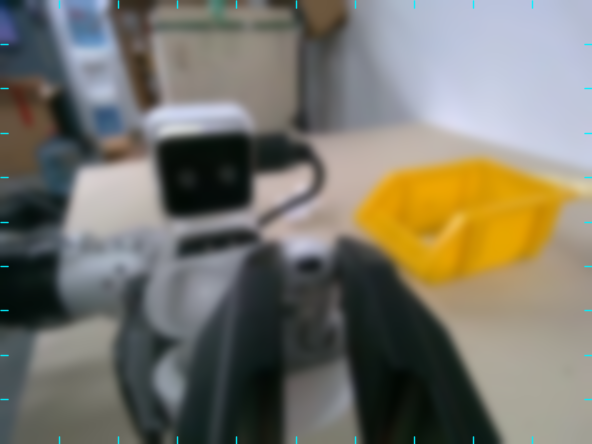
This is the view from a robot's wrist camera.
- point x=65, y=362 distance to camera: 0.255 metres
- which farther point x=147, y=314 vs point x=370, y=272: point x=147, y=314
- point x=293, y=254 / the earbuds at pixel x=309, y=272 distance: 0.006 metres
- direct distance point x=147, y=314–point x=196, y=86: 1.138 metres
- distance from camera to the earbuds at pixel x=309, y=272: 0.093 metres
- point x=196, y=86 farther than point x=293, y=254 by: 1.032 metres
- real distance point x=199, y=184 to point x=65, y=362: 0.195 metres
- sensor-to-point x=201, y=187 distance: 0.154 metres
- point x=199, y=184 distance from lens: 0.153 metres
